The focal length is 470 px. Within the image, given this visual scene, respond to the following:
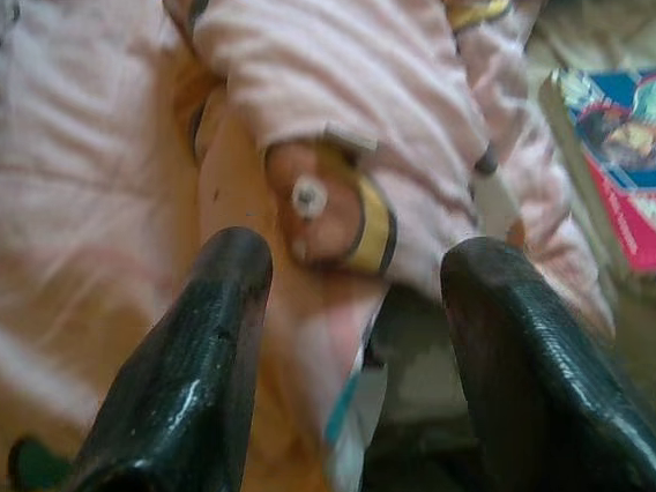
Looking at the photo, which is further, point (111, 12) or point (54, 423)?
point (111, 12)

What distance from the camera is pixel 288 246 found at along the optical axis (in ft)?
0.57

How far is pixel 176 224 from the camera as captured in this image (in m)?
0.24

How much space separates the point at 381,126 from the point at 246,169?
60 millimetres

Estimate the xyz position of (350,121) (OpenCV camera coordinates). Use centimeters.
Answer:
(0.9, -4.9, 18.6)

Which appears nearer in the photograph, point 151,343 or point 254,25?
point 151,343

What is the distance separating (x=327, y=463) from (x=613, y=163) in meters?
0.26

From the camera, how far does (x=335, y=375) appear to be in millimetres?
161

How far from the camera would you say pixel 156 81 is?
28.2cm

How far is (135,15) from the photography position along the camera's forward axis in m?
0.30

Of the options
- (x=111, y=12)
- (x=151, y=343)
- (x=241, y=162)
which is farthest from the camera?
(x=111, y=12)

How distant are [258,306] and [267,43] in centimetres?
14.5

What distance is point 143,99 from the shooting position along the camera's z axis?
276 mm

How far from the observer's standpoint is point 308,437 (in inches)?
6.53

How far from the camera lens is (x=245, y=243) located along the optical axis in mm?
100

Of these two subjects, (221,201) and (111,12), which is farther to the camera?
(111,12)

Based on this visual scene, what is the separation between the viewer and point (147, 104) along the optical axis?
27.4 centimetres

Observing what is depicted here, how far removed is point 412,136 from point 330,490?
0.490 feet

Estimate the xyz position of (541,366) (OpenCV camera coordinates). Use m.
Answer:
(0.028, 0.016, 0.062)

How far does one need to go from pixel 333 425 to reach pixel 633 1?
431mm

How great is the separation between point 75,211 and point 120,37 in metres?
0.13

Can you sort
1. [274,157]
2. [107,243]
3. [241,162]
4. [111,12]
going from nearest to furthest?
[274,157] → [241,162] → [107,243] → [111,12]

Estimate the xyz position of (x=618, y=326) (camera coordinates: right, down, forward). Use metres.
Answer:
(0.172, 0.048, 0.278)
